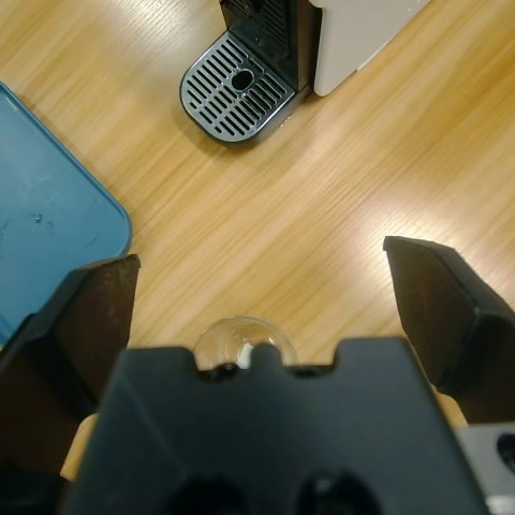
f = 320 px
grip width for the drip tray at (235, 96) (centimetres):
8.2
